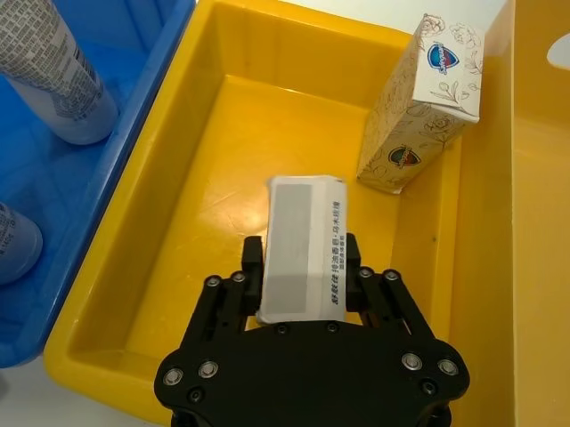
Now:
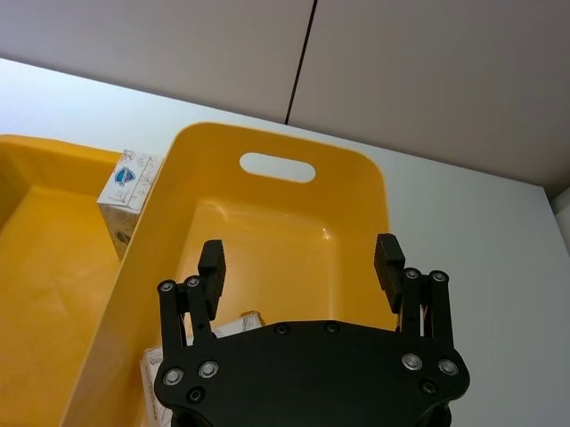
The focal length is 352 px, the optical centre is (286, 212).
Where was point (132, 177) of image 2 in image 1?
[454, 60]
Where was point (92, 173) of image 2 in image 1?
[328, 55]
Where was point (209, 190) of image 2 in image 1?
hidden
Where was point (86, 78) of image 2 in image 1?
out of view
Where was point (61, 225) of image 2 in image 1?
[272, 132]
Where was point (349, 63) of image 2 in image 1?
out of view
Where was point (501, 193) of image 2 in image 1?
out of view
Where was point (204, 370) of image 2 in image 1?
on the gripper
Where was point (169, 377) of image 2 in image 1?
on the gripper
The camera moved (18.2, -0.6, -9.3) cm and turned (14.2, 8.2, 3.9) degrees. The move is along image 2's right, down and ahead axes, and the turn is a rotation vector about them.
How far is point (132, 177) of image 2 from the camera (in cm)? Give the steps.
In image 1: (454, 60)
Lens distortion: small
Corrected for the turn = (454, 60) rotated by (-14.2, -8.2, -3.9) degrees = (380, 152)
Disparity in x = 380 - 132 = 248 px
Pixels from centre = 380 - 286 = 94 px
Depth = (focal length * move right - pixels from centre * move ahead) / disparity = (352 * 18.2 - 94 * (-9.3)) / 248 = (6406.4 - (-874.2)) / 248 = 7280.6 / 248 = 29.4 cm
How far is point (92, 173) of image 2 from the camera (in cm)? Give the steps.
In image 1: (328, 55)
Lens distortion: small
Corrected for the turn = (328, 55) rotated by (-14.2, -8.2, -3.9) degrees = (269, 151)
Disparity in x = 269 - 92 = 177 px
Pixels from centre = 269 - 286 = -17 px
Depth = (focal length * move right - pixels from centre * move ahead) / disparity = (352 * 18.2 - (-17) * (-9.3)) / 177 = (6406.4 - 158.1) / 177 = 6248.3 / 177 = 35.3 cm
